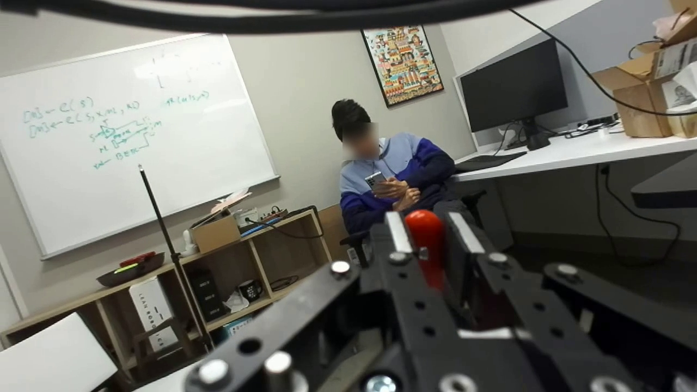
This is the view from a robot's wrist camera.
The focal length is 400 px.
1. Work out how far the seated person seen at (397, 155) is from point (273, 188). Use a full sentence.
The seated person seen at (397, 155) and point (273, 188) are 2.3 feet apart.
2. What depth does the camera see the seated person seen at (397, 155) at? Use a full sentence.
As far as I can tell, the seated person seen at (397, 155) is 6.4 feet from the camera.
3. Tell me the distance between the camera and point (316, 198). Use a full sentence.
The estimated depth of point (316, 198) from the camera is 7.5 feet.
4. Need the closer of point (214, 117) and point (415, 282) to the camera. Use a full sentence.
Of point (214, 117) and point (415, 282), the lower depth value goes to point (415, 282).
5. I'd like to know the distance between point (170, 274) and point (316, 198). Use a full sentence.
A straight line from point (170, 274) to point (316, 198) would be 2.8 feet long.
